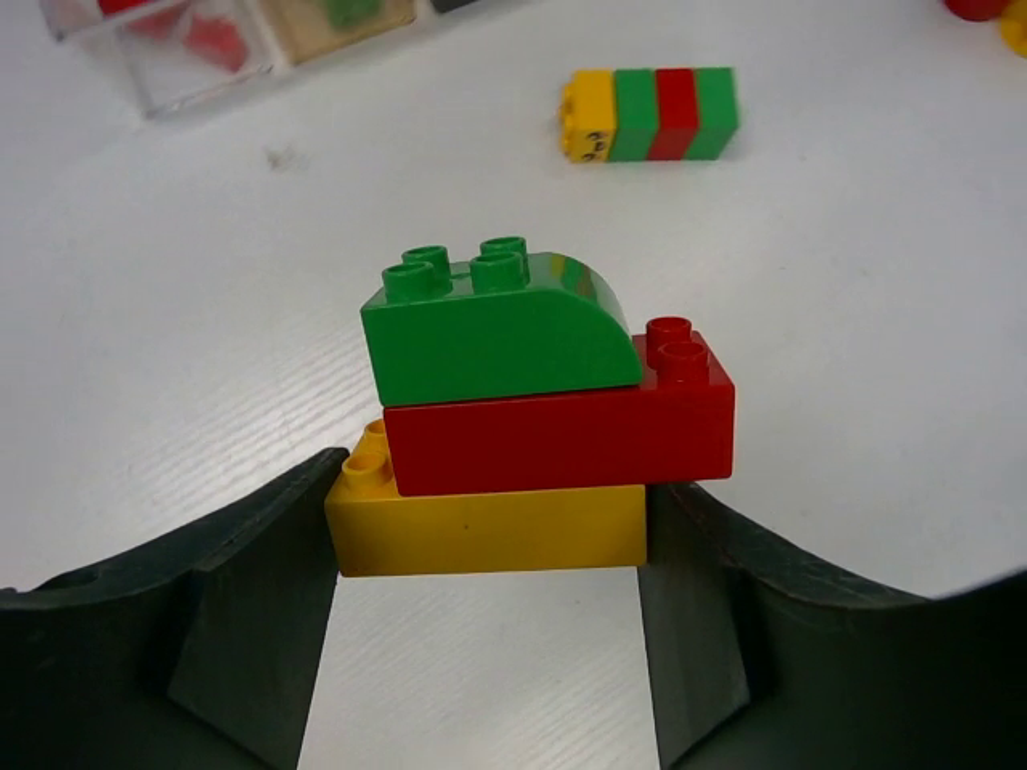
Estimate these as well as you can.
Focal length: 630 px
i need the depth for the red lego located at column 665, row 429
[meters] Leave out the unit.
0.112

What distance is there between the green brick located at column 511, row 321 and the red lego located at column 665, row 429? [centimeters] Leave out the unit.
3.4

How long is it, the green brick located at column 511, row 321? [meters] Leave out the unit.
0.044

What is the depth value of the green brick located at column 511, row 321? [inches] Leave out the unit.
4.1

